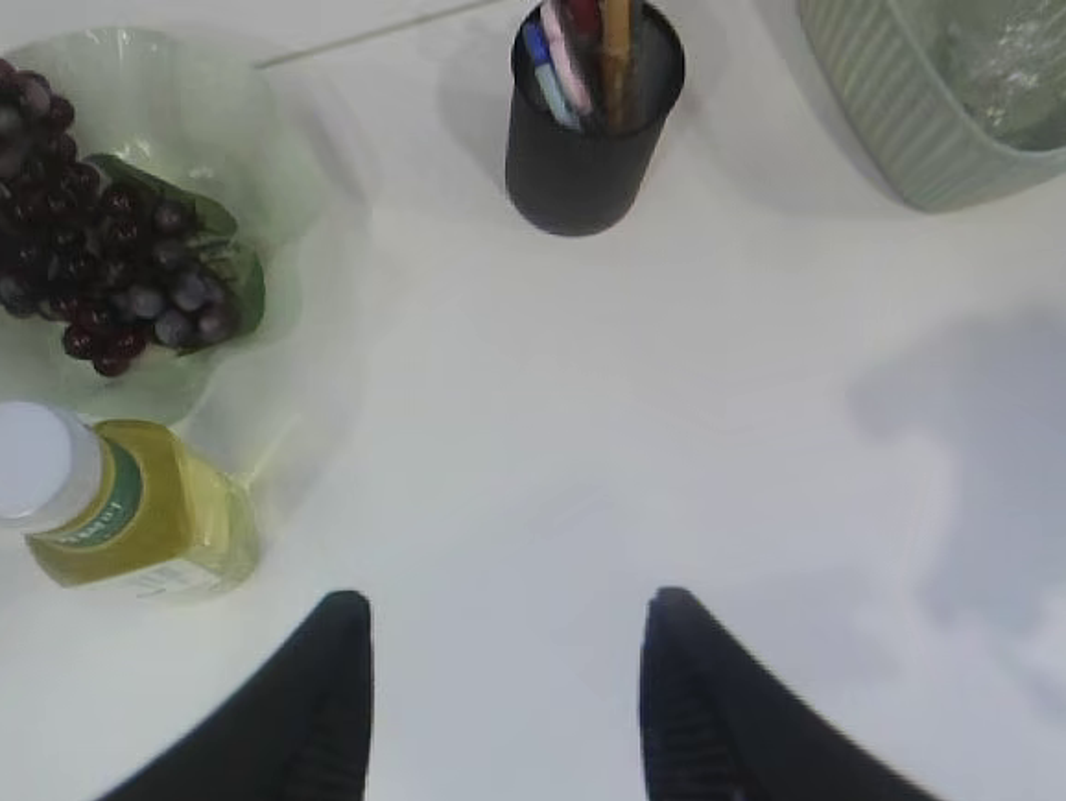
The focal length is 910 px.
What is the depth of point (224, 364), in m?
0.499
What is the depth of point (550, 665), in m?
0.464
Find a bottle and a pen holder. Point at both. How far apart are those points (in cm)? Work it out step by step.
Bottle: pixel (118, 512), depth: about 31.9 cm
Pen holder: pixel (574, 183), depth: about 46.2 cm
Offset across the image: about 23.0 cm
Depth offset = 46.2 - 31.9 = 14.3 cm
Straight-line distance = sqrt(offset across the image^2 + depth offset^2) = sqrt(23.0^2 + 14.3^2) = 27.1 cm
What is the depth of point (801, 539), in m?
0.484
